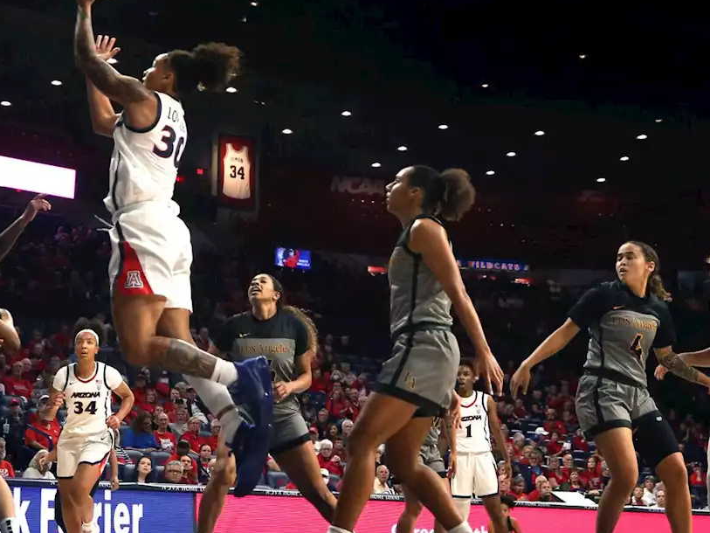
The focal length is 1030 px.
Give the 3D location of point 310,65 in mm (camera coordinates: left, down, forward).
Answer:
(1098, -4938, 25411)

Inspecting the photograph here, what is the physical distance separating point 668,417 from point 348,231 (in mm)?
10987

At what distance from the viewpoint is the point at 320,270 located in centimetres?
2984

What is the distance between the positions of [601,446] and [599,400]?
0.35 metres

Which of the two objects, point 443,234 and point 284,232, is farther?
point 284,232

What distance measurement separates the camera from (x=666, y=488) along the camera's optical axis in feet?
22.4

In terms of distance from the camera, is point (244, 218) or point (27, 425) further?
point (244, 218)

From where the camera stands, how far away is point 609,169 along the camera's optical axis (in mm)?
31869

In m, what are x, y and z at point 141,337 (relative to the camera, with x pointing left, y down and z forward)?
(1.11, 0.37, 5.35)

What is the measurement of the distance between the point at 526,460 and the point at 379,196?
606 inches

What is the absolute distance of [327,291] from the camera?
29.0 metres

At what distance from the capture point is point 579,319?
23.2 ft

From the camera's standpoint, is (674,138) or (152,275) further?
(674,138)

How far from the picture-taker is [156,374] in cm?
2001

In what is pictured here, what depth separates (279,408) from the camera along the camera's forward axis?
23.3ft

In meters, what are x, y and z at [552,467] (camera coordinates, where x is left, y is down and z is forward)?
(-3.52, 3.59, 18.43)

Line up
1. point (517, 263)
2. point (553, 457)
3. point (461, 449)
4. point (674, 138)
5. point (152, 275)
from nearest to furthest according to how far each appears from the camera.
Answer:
point (152, 275), point (461, 449), point (553, 457), point (674, 138), point (517, 263)

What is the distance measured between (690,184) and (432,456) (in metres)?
24.2

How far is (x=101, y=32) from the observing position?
2217 cm

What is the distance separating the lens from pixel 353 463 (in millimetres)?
5353

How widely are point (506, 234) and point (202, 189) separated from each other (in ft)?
36.5

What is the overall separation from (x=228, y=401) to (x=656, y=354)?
374cm

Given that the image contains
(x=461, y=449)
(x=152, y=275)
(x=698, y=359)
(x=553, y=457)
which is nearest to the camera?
(x=152, y=275)
